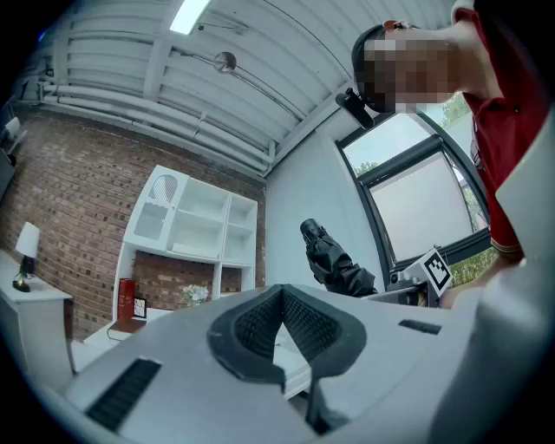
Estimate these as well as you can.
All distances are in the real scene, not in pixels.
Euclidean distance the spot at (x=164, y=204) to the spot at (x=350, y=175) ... 1626 millimeters.
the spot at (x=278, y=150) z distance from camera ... 1764 millimeters.
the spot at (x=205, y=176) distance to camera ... 1435 millimeters.
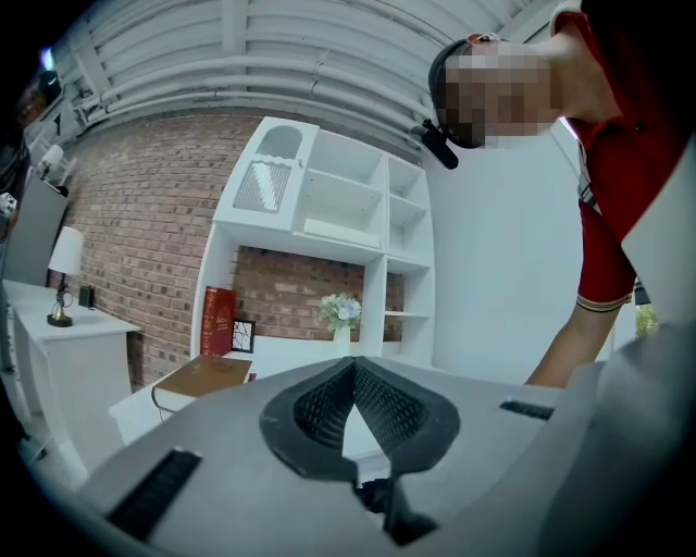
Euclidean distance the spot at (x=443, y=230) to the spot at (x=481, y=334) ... 792 millimeters.
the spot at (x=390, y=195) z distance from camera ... 781 millimeters.
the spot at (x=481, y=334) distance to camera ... 772 millimeters.
